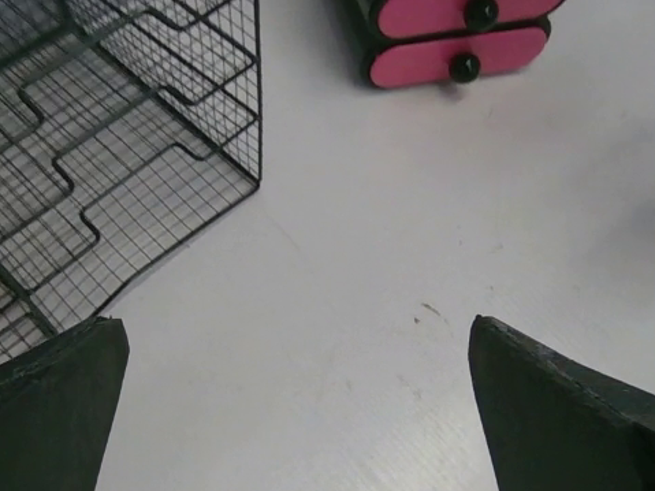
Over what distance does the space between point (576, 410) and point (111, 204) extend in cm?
49.1

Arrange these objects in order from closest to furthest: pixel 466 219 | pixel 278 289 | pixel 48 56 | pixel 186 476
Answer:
1. pixel 186 476
2. pixel 278 289
3. pixel 466 219
4. pixel 48 56

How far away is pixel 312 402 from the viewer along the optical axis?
1.459 ft

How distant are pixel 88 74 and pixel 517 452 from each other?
1.959 feet

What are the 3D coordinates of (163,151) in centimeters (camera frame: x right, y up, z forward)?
(-15.4, 8.8, 54.9)

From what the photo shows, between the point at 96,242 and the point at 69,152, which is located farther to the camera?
the point at 69,152

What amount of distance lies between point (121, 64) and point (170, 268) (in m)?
0.248

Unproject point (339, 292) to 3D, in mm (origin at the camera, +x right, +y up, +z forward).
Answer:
(9, -38, 492)

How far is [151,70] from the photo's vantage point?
0.604m

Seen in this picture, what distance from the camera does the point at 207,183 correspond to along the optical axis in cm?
53.6

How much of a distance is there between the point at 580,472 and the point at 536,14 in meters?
0.560

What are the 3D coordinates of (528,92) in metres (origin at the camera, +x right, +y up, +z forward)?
(0.204, 0.156, 0.617)

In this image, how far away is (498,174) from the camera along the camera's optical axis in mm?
562

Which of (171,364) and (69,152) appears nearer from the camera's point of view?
(171,364)

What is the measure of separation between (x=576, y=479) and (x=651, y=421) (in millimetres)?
17

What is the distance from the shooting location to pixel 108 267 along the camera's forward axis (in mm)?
488

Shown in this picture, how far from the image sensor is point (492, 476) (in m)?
0.425

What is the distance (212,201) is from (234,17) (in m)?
0.245

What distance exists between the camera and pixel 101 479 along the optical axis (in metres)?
0.407

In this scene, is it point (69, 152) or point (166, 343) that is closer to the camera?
point (166, 343)

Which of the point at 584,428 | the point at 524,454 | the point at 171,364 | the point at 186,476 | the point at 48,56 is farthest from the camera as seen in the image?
the point at 48,56

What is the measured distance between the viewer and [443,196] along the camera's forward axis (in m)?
0.547

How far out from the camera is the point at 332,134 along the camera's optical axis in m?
0.574
